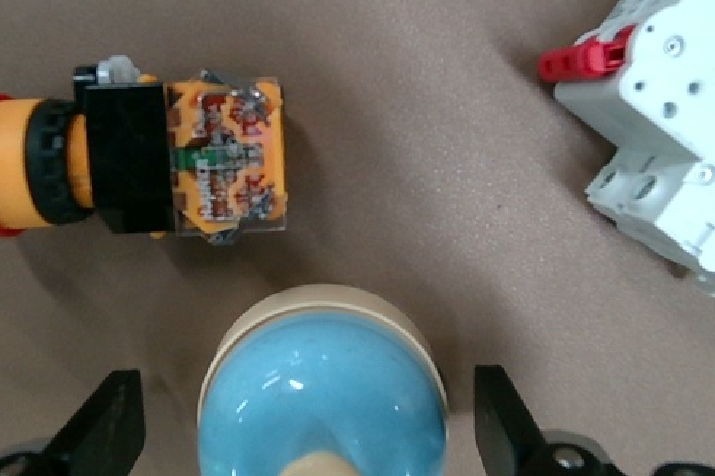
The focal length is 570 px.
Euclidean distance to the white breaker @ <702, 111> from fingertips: 4.8 inches.
